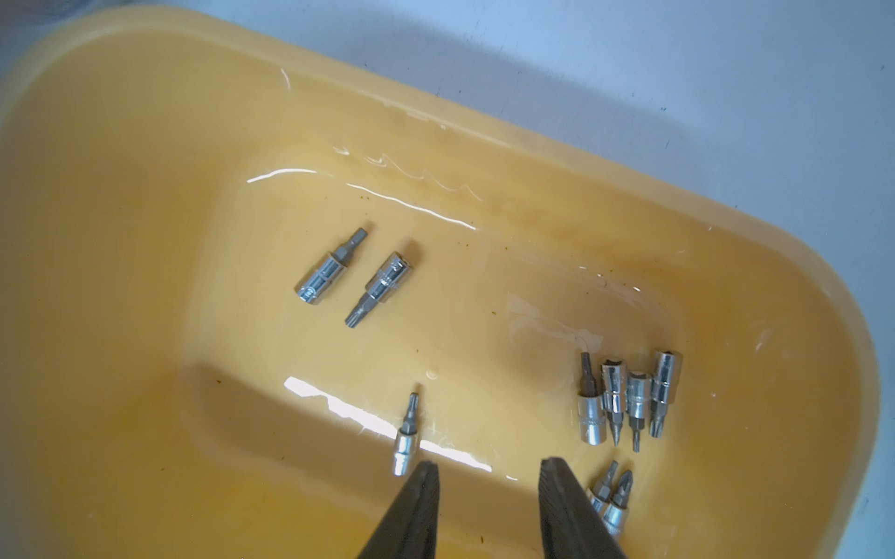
**Question:** Calculate the tool-frame translation, excluding approach, that aligns the gripper with the storage box at x=144, y=144. Roughly is fine. Say it as you would aloud.
**Answer:** left: eleven centimetres / up: eight centimetres

**Question:** how much further does the gripper need to advance to be level with the storage box at x=144, y=144
Roughly is fine. Say it as you would aloud.
**Answer:** five centimetres

